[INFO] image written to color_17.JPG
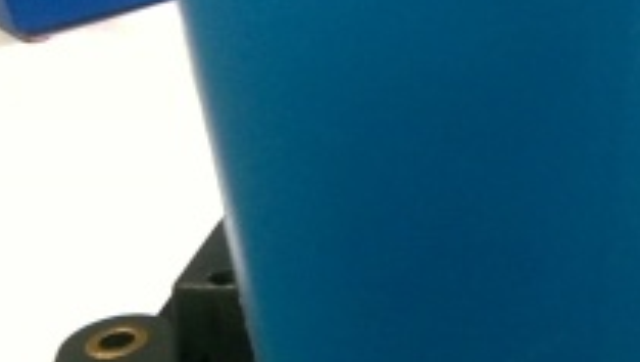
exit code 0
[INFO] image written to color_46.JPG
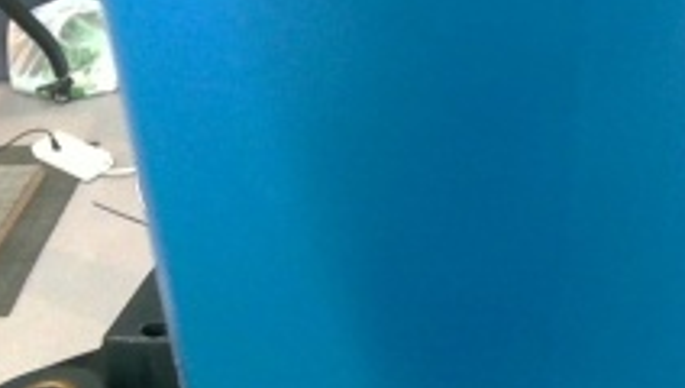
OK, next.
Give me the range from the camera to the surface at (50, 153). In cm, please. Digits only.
186.8
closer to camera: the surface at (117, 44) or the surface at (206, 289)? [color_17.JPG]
surface at (206, 289)
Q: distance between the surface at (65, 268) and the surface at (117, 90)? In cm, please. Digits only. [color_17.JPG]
11.2
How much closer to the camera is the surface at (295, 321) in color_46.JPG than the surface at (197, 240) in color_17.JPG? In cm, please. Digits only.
12.9
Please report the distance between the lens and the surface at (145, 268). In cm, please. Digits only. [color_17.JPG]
17.6
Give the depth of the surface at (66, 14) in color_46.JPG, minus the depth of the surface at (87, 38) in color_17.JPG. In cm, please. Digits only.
186.5
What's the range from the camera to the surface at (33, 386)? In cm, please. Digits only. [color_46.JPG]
7.6
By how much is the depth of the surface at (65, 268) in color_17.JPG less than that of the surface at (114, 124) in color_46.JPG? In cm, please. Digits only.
182.7
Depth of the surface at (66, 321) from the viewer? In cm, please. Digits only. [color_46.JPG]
135.7
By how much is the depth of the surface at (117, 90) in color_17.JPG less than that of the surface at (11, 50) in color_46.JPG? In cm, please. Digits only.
191.8
